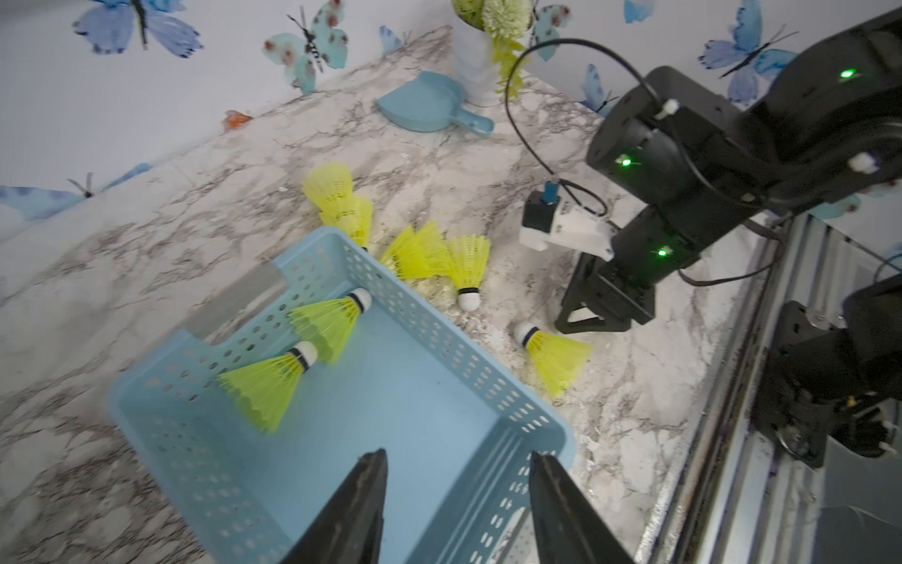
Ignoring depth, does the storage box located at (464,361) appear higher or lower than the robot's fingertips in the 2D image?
higher
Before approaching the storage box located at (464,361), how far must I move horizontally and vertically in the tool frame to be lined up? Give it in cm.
0.9 cm right, 10.8 cm down
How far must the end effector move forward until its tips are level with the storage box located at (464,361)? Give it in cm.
17.8 cm
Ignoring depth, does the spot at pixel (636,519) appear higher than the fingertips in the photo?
no
